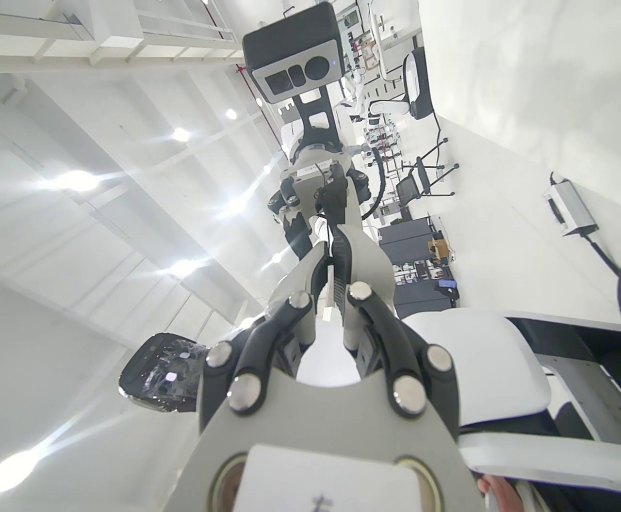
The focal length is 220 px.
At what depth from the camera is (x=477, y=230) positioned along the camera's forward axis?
7.720 ft

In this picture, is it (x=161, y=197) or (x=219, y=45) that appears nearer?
(x=161, y=197)

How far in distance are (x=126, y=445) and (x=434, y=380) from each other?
479.6cm

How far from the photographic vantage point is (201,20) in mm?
5423

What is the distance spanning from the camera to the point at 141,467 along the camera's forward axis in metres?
3.006

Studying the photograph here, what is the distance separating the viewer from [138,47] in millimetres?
3776

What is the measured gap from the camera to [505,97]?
30.9cm

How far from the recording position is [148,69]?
431.2 cm

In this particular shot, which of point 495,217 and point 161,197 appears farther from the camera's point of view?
point 161,197

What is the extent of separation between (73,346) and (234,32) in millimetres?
7991

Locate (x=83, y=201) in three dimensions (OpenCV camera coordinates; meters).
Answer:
(-3.365, -0.513, 2.956)

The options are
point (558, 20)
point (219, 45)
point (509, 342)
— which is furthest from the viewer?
point (219, 45)

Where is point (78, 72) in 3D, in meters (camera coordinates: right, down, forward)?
(-3.788, -2.526, 3.236)

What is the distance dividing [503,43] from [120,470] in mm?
4964

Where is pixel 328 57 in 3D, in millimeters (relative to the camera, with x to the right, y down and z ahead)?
(-1, -155, 184)

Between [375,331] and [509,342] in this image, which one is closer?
[375,331]

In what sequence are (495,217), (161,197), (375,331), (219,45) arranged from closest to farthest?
(375,331) → (495,217) → (161,197) → (219,45)

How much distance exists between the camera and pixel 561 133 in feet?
0.797

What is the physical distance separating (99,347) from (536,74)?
463.3 centimetres

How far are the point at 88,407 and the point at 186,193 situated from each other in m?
3.547

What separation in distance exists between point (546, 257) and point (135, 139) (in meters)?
5.818

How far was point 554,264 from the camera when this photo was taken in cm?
129.0

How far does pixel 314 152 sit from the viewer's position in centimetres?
22.9
